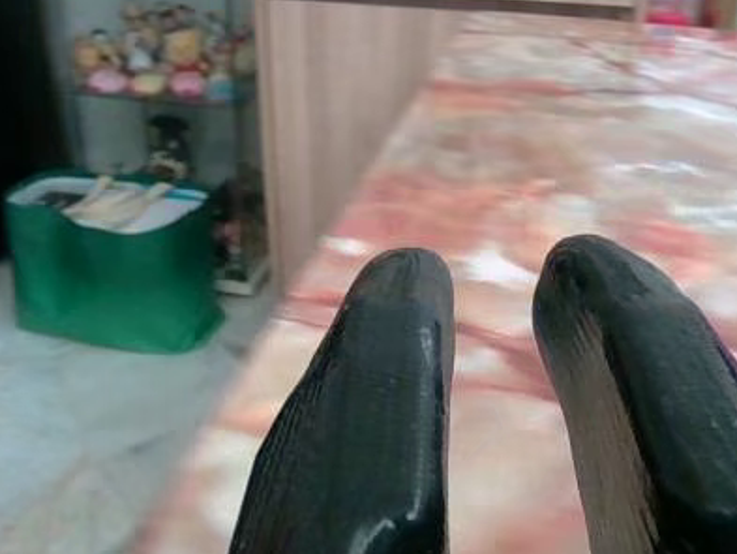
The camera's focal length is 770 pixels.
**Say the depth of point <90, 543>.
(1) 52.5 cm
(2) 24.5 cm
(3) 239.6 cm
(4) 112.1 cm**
(4) 112.1 cm

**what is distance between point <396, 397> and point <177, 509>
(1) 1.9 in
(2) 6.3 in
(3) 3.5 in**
(2) 6.3 in

